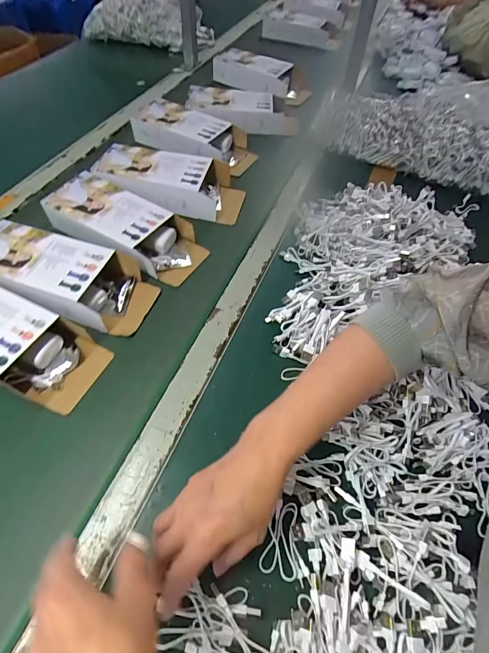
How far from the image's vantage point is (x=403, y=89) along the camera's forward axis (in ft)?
3.16

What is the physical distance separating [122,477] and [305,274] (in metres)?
0.37

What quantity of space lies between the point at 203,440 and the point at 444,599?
0.26m

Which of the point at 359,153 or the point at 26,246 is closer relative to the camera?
the point at 26,246

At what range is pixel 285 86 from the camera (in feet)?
2.90

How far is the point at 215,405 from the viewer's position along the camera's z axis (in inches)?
16.76

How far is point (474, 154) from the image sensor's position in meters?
0.65

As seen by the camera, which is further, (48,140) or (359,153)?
(48,140)

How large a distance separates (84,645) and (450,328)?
318 millimetres

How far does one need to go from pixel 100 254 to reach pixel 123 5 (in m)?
0.99

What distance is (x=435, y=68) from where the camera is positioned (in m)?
0.97

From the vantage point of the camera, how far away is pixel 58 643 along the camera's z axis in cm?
19.4

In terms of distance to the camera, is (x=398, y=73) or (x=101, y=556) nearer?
(x=101, y=556)

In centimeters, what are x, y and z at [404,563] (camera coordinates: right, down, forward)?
(14.8, 22.0, 33.1)

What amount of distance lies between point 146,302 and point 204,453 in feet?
0.77

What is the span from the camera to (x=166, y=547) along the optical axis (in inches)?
11.64

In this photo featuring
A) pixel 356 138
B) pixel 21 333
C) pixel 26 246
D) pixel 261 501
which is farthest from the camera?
pixel 356 138

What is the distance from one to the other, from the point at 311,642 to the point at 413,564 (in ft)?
0.38

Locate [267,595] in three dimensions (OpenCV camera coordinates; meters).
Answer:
(0.021, 0.242, 0.321)

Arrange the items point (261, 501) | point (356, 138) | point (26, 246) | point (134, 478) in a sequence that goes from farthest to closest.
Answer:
1. point (356, 138)
2. point (26, 246)
3. point (134, 478)
4. point (261, 501)

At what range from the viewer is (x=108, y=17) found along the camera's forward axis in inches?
40.02

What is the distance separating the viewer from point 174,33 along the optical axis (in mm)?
1017

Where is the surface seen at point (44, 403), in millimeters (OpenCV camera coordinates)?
(-234, 90, 418)
